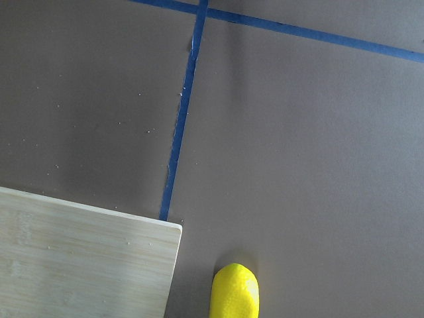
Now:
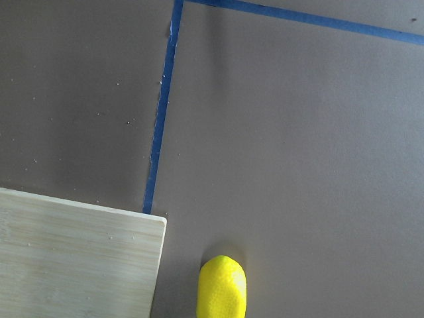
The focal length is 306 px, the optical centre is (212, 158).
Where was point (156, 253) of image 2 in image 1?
[172, 259]
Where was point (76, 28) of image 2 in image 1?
[101, 40]
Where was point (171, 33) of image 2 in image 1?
[192, 47]
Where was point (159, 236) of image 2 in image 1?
[175, 243]
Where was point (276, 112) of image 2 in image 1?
[291, 125]
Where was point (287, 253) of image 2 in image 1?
[298, 262]
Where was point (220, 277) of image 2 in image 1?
[235, 285]
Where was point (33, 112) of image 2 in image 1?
[57, 120]
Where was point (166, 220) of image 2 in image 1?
[182, 228]
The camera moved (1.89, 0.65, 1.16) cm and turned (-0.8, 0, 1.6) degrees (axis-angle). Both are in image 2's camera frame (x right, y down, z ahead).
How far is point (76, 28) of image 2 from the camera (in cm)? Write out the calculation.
Match in image 1: (101, 40)
Lens distortion: small
Without the rotation = (101, 40) rotated by (0.8, 0, -1.6) degrees = (97, 38)
Shift in x = 97 - 76 = 21 px
Pixels from centre = 97 - 212 = -115 px
Depth = (focal length · move right - pixels from centre · move ahead) / shift = (306 · 1.89 - (-115) · 1.16) / 21 = (578.34 - (-133.4)) / 21 = 711.74 / 21 = 33.9 cm
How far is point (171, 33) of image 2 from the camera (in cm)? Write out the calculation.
Match in image 1: (192, 47)
Lens distortion: small
Without the rotation = (192, 47) rotated by (0.8, 0, -1.6) degrees = (189, 43)
Shift in x = 189 - 171 = 18 px
Pixels from centre = 189 - 212 = -23 px
Depth = (focal length · move right - pixels from centre · move ahead) / shift = (306 · 1.89 - (-23) · 1.16) / 18 = (578.34 - (-26.68)) / 18 = 605.02 / 18 = 33.6 cm
